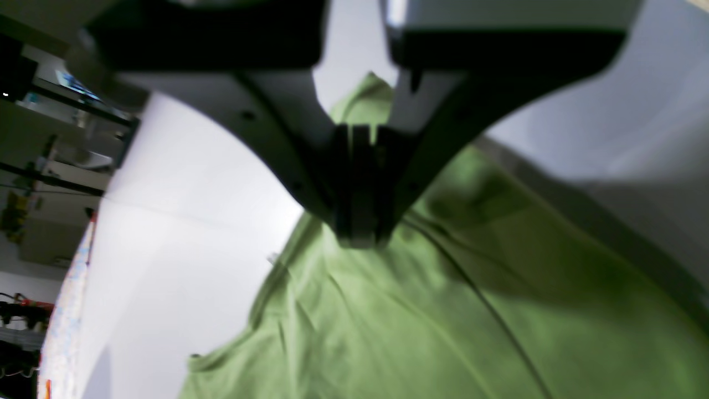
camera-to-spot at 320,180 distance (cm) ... 8.5
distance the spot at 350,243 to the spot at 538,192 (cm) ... 7.2
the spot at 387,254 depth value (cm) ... 14.5
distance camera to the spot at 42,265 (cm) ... 294.0
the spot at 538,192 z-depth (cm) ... 11.0
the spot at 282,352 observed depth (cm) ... 17.8
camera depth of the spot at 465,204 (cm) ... 12.7
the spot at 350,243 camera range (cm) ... 10.6
